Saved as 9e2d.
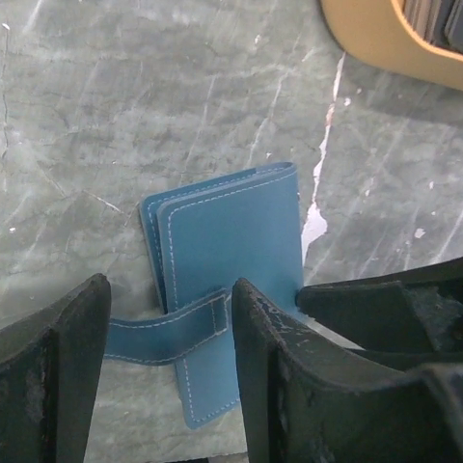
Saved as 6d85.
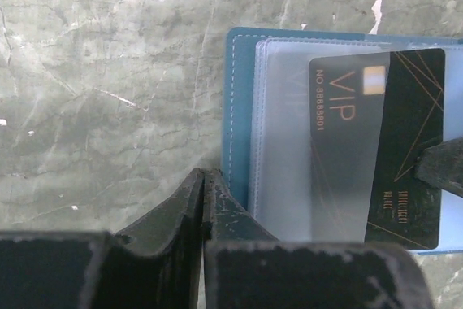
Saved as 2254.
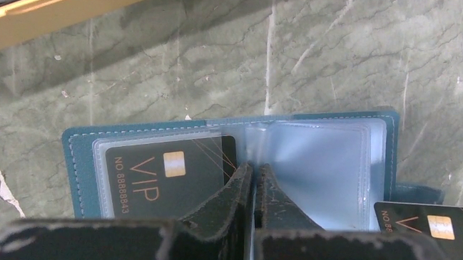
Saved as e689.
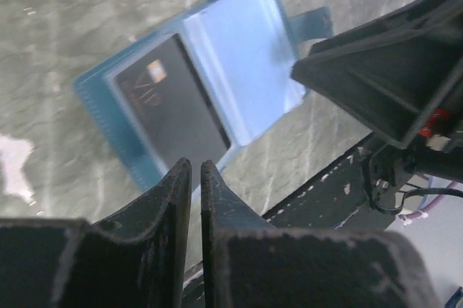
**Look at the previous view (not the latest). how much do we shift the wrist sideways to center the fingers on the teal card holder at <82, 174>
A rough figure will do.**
Left by 7 cm.

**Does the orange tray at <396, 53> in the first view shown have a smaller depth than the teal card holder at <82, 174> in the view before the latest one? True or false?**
False.

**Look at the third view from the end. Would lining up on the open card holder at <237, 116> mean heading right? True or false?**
True.

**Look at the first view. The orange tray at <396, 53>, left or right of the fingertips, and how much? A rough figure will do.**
Right by 10 cm.

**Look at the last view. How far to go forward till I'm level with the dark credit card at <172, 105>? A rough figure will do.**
Around 5 cm.

